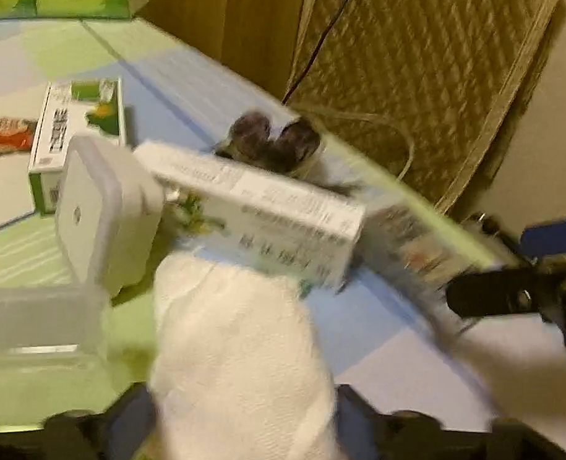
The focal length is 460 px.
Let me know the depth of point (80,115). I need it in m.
Somewhere near 0.27 m.
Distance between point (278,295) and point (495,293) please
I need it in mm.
Approximately 85 mm.
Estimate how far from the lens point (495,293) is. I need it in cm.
About 16 cm from the camera.
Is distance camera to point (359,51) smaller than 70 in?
yep
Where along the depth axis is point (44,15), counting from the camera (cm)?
Point (44,15) sits about 48 cm away.
